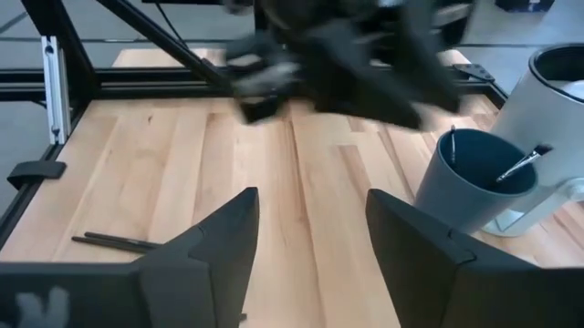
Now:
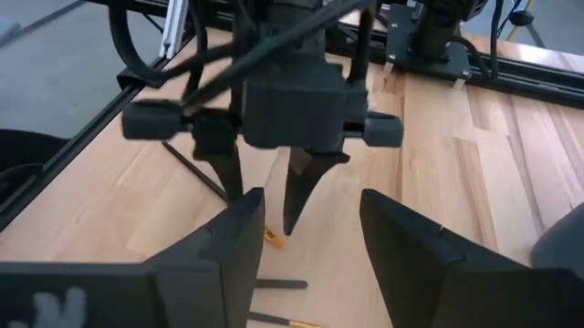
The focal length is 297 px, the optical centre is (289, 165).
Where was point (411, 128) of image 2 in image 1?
[304, 146]
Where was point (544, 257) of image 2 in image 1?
hidden
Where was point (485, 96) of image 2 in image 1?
hidden
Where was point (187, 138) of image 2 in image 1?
[103, 219]
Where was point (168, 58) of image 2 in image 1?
[61, 144]
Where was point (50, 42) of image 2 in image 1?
out of view
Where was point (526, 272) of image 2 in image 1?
on the gripper
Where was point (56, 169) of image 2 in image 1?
out of view
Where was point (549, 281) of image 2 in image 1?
on the gripper
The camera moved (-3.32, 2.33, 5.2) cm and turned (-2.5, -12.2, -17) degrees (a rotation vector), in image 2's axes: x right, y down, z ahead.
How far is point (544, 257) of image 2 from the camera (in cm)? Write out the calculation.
Match in image 1: hidden, so can't triangulate
Depth by eye ≈ 25.6 cm
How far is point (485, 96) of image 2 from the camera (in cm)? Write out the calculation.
Match in image 1: hidden, so can't triangulate
Depth by eye ≈ 43.4 cm
